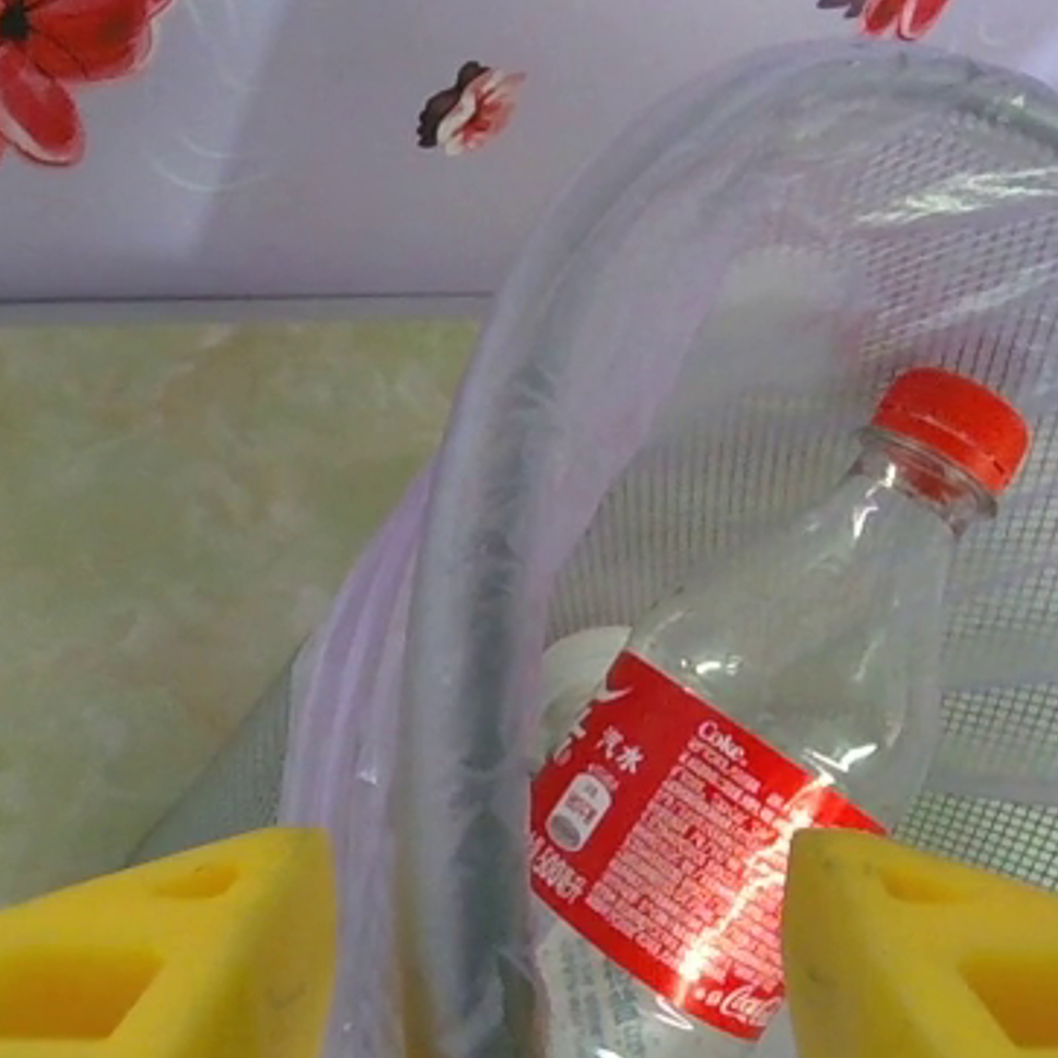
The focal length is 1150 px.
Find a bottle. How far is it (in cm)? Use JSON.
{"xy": [767, 703], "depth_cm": 21.7}
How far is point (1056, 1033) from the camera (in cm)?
7.0
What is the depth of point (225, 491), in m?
0.396
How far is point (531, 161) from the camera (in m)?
0.453
